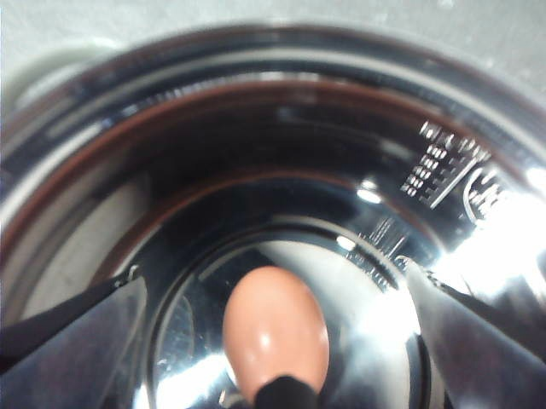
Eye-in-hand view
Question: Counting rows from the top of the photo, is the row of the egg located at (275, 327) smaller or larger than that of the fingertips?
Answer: The row number is larger for the egg located at (275, 327).

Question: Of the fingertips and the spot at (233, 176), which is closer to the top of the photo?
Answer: The spot at (233, 176) is nearer the top of the photo than the fingertips.

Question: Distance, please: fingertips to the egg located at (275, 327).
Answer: About 2.2 cm from the egg located at (275, 327).

